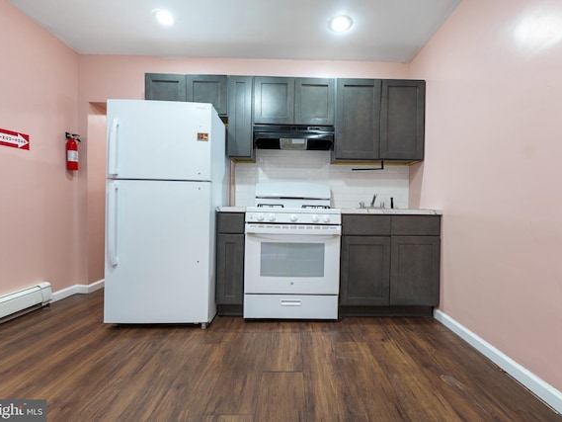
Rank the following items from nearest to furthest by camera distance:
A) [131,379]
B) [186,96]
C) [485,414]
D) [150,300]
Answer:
[485,414], [131,379], [150,300], [186,96]

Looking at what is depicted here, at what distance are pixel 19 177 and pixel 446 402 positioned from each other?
3.38 meters

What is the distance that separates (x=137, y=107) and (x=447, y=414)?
2633 mm

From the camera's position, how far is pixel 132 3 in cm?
213

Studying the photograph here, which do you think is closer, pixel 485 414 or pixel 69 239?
pixel 485 414

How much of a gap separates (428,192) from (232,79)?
217 cm

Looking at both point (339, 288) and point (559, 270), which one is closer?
point (559, 270)

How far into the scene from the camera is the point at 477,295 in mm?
1717

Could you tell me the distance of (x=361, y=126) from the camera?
253 centimetres

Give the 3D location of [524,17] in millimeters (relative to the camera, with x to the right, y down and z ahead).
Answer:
(1355, -1073, 1368)

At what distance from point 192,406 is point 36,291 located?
2065 millimetres

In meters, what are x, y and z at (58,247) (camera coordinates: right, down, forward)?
(-2.16, 0.36, 2.66)

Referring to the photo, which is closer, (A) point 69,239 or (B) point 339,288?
(B) point 339,288

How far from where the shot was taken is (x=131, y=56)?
285cm

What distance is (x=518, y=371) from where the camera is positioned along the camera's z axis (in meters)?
1.36

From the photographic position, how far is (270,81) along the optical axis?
2525 millimetres

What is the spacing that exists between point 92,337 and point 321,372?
1.64 meters

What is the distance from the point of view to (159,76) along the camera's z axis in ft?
8.43

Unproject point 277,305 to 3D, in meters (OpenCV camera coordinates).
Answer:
(-0.03, 0.79, 2.17)

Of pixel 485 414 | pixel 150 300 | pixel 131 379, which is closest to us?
pixel 485 414

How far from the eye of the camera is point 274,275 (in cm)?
219

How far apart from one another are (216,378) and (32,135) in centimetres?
258

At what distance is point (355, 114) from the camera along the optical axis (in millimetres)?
2520
